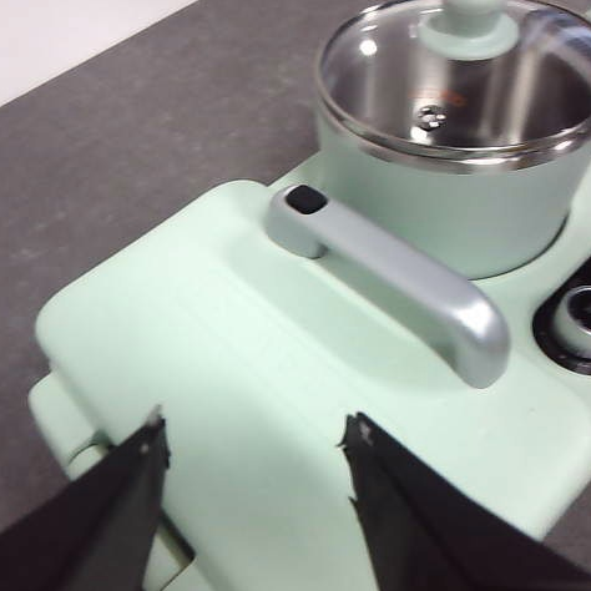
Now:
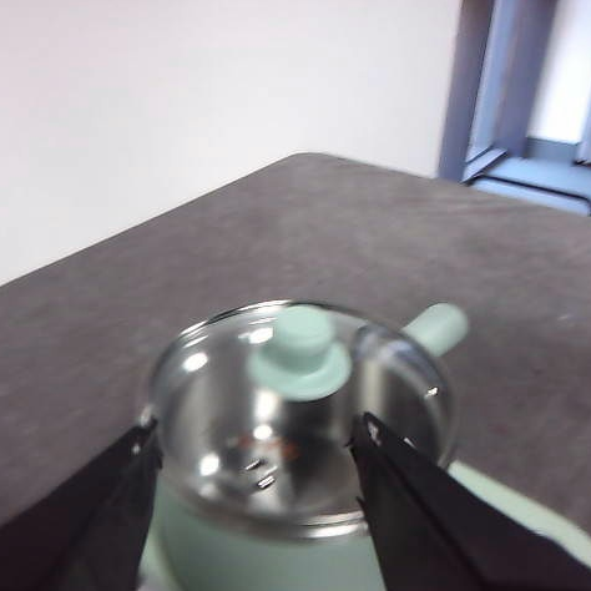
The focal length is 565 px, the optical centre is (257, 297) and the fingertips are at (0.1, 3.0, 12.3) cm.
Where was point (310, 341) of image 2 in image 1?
out of view
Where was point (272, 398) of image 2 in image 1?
[438, 68]
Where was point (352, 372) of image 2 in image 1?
[518, 43]
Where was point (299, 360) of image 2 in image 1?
[469, 20]
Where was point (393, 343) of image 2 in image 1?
[565, 30]
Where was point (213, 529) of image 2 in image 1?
[391, 163]
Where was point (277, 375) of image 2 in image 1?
[445, 40]
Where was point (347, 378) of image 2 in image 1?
[514, 45]
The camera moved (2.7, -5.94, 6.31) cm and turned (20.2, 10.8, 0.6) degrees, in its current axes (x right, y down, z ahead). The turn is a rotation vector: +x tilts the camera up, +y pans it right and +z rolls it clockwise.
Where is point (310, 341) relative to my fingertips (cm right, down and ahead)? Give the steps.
Match in image 1: out of view, so can't triangulate
Estimated depth: about 26.7 cm
Right of the camera = (x - centre x) * depth / focal length = (310 - 257) * 26.7 / 565 = 2.5 cm
Down from the camera = (y - centre y) * depth / focal length = (341 - 297) * 26.7 / 565 = 2.1 cm
Offset = (right, down, depth) - fingertips = (2.5, 2.1, 26.7) - (0.1, 3.0, 12.3) = (2.4, -0.9, 14.4) cm
Between the fingers? no
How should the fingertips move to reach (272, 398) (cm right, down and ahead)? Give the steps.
Match in image 1: (438, 68)
Lens distortion: small
Without the rotation = (438, 68) rotated by (-20.2, -10.8, -0.6) degrees = (315, 282)
Shift in y = 282 - 398 = -116 px
Pixels from centre = 282 - 297 = -15 px
Depth = (focal length * move down - pixels from centre * move ahead) / shift = (565 * (-5.94) - (-15) * 6.31) / (-116) = (-3356.1 - (-94.65)) / (-116) = -3261.45 / (-116) = 28.1 cm
Right of the camera = (x - centre x) * depth / focal length = (272 - 257) * 28.1 / 565 = 0.7 cm
Down from the camera = (y - centre y) * depth / focal length = (398 - 297) * 28.1 / 565 = 5.0 cm
Offset = (right, down, depth) - fingertips = (0.7, 5.0, 28.1) - (0.1, 3.0, 12.3) = (0.6, 2.0, 15.8) cm
Between the fingers? no
